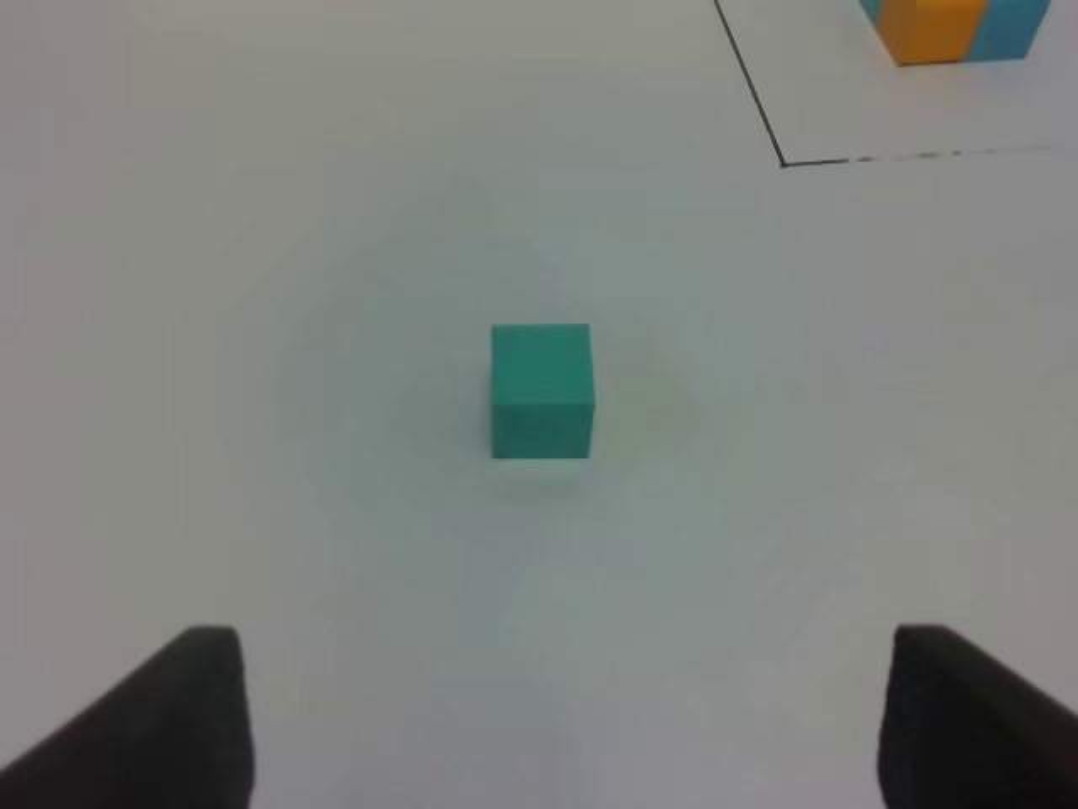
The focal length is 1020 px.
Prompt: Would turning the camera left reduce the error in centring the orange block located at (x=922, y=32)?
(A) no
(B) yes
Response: A

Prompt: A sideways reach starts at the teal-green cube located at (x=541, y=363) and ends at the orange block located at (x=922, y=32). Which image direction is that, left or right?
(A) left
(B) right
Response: B

